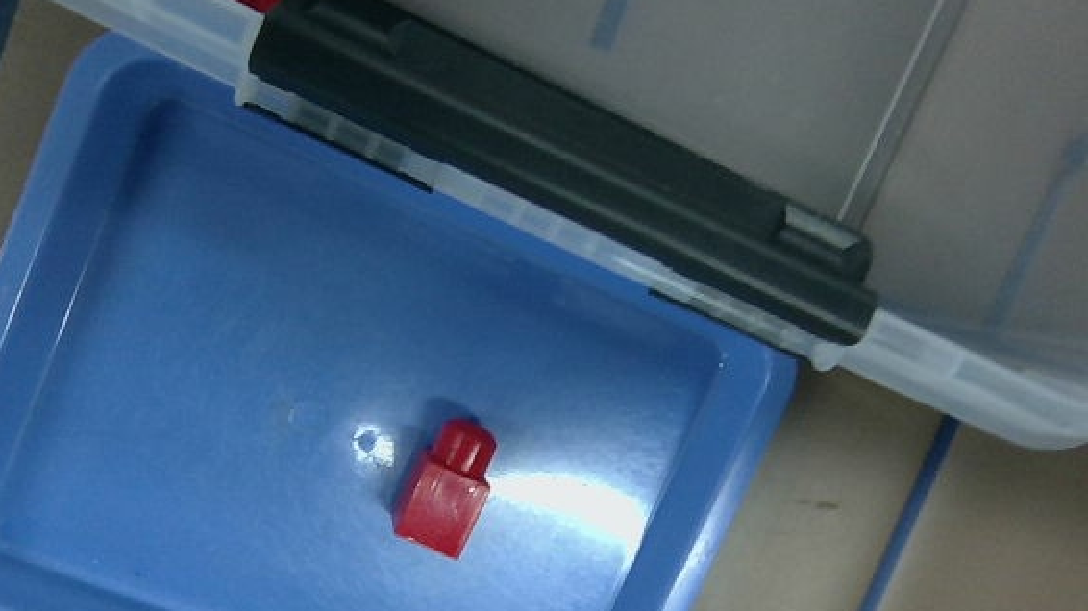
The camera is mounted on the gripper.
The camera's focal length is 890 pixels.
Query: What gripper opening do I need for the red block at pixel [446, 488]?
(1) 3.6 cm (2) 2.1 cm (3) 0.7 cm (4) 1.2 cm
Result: 1
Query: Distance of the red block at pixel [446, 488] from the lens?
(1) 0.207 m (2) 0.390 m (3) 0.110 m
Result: 2
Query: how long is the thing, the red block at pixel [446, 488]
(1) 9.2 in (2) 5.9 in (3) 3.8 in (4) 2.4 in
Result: 4
